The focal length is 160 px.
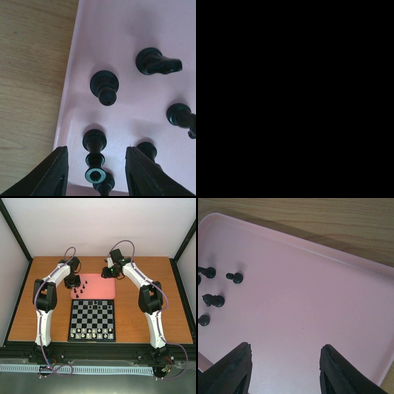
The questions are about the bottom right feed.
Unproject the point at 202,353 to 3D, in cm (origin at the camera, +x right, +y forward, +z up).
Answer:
(-14.4, 23.7, -9.0)

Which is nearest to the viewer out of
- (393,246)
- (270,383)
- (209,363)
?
(393,246)

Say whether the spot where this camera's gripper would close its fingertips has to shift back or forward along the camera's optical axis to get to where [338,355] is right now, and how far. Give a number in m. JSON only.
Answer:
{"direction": "back", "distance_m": 0.019}

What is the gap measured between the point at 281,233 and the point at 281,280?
5.7 centimetres

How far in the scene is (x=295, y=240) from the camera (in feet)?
0.633

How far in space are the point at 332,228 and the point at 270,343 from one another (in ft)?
0.526

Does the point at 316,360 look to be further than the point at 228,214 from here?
No

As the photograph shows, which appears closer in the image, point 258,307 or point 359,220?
point 359,220

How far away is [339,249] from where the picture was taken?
187 millimetres

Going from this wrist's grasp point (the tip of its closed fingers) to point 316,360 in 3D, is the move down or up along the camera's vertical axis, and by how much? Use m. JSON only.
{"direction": "down", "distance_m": 0.040}

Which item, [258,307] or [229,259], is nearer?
[258,307]

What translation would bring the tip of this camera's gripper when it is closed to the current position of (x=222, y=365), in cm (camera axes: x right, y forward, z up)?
(-2.4, -3.5, 0.6)

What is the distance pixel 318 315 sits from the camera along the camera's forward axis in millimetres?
187

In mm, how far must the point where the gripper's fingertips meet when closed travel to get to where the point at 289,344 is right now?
103

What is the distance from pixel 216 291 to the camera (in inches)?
9.29

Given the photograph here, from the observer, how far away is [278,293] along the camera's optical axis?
204 millimetres

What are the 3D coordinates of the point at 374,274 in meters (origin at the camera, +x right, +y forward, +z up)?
(0.082, 0.171, 0.022)

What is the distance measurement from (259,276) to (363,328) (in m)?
0.141

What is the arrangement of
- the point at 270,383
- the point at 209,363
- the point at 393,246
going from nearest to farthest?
1. the point at 393,246
2. the point at 270,383
3. the point at 209,363

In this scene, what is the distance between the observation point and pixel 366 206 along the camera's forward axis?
180 millimetres

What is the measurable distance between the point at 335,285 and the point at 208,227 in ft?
0.722

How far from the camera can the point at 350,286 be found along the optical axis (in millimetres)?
178

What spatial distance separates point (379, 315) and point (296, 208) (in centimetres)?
16.2

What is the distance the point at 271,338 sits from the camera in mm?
203

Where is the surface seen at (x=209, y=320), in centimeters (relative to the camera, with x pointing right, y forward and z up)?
(-13.2, 23.6, -3.8)

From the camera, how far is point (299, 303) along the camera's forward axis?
0.195 metres

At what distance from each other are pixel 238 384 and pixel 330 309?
0.426ft
